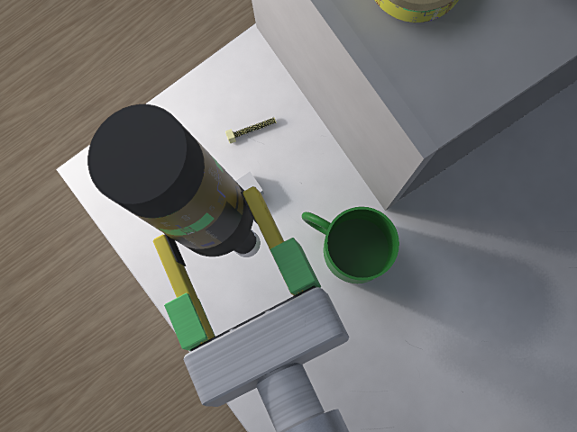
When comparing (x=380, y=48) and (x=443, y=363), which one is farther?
(x=443, y=363)

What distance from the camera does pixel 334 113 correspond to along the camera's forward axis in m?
0.890

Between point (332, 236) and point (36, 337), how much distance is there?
0.956 meters

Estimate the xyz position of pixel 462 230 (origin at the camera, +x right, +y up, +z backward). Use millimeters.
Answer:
(221, -19, -976)

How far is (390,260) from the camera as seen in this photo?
0.901 m

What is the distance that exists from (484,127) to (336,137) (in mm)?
188

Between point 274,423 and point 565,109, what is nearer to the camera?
point 274,423

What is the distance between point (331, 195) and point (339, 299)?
5.20 inches

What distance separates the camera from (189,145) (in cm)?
55.5

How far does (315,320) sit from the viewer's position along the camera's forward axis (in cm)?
62.5

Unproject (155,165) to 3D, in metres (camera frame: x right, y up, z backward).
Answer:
(-0.094, 0.036, -0.548)

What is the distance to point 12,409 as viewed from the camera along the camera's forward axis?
1.660m

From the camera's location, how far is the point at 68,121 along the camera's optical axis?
1737 mm

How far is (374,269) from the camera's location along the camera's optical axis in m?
0.969

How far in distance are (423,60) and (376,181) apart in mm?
266

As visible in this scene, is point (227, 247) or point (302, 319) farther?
point (227, 247)

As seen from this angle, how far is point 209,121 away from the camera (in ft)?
3.289
